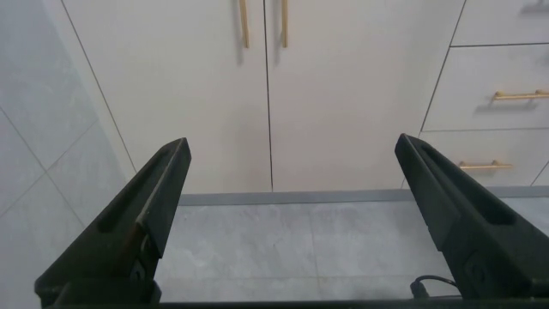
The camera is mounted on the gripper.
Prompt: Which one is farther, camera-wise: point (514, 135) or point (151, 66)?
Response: Point (514, 135), by depth.

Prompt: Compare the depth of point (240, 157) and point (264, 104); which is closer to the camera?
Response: Going with point (264, 104).

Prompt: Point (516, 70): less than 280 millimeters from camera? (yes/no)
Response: no

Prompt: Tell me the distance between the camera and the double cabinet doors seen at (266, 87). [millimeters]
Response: Somewhere near 691 millimeters.

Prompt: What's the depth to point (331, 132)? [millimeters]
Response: Its depth is about 775 millimeters.

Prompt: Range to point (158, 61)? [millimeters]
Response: Maybe 651 millimeters.

